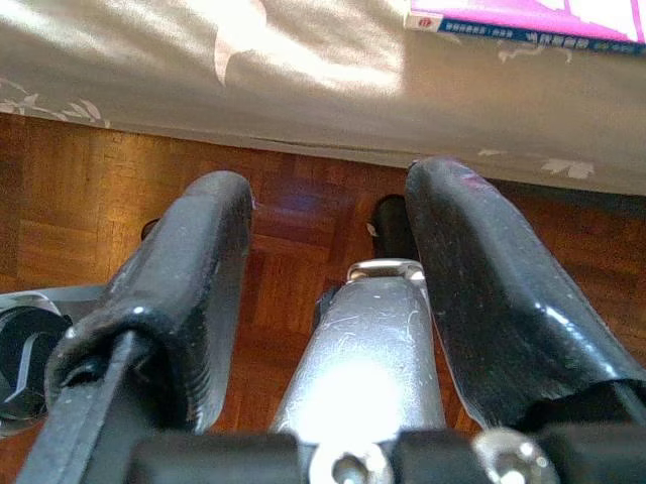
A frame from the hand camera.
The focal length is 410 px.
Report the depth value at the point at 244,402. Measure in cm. About 74.4 cm from the camera.
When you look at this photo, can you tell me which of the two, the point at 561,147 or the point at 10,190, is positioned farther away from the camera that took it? The point at 10,190 sits farther back.
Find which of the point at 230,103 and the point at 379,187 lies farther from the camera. The point at 379,187 lies farther out.
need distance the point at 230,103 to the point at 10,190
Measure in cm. About 66.2 cm.
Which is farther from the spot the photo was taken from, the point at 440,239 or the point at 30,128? The point at 30,128, by depth.
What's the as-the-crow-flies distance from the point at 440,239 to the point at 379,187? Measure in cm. roughly 60.0 cm
